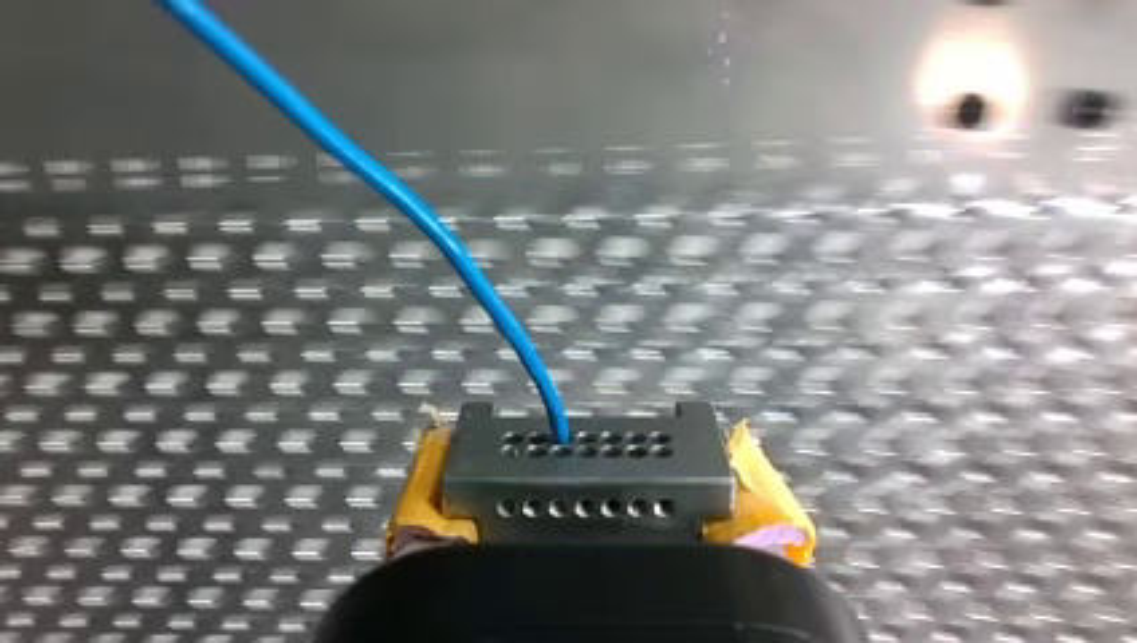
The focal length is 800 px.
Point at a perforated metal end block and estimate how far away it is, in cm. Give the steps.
Location: (628, 486)
Endpoints: (446, 471), (730, 471)
Span in the image = 730 − 446 = 284 px
Physical span ≈ 4.0 cm
Depth = focal length × physical span ÷ span in the image = 800 × 4.0 ÷ 284 = 11.3 cm
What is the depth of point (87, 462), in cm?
26.5
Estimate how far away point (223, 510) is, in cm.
26.8
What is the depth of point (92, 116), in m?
0.227
